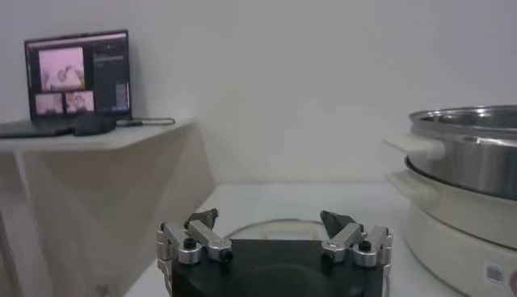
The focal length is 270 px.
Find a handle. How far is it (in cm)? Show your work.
Position in the image: (409, 144)
Edge pixels: (385, 139), (444, 150)
Size in pixels = sqrt((444 - 385)^2 + (150 - 139)^2) = 60 px
True size: about 8.2 cm
Distance from the camera = focal length * true size / size in pixels = 270 * 8.2 / 60 = 36.9 cm
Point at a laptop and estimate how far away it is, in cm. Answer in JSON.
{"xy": [77, 64], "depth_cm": 77.7}
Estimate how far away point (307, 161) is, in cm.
75.7
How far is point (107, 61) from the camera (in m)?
0.761
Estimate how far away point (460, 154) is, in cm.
31.5
